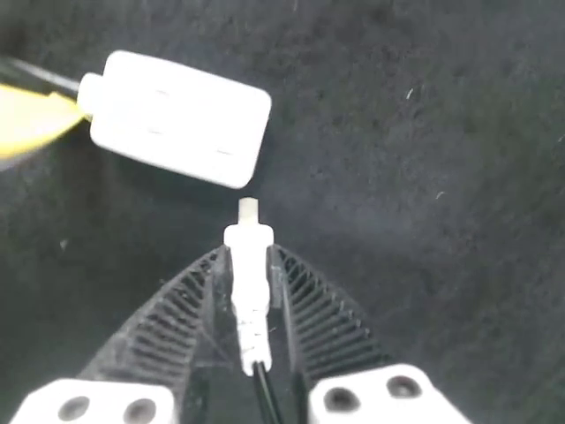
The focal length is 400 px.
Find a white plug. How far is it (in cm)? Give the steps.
Pixel: (169, 115)
Opposite edges: (79, 89), (261, 142)
Apparent size = sqrt((261 - 79)^2 + (142 - 89)^2) = 190 px
Real size ≈ 5.8 cm
Depth = focal length * real size / apparent size = 400 * 5.8 / 190 = 12.2 cm
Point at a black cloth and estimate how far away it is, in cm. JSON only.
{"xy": [410, 174], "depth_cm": 14.0}
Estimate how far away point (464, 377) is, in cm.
15.1
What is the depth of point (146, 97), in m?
0.116
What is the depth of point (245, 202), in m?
0.136
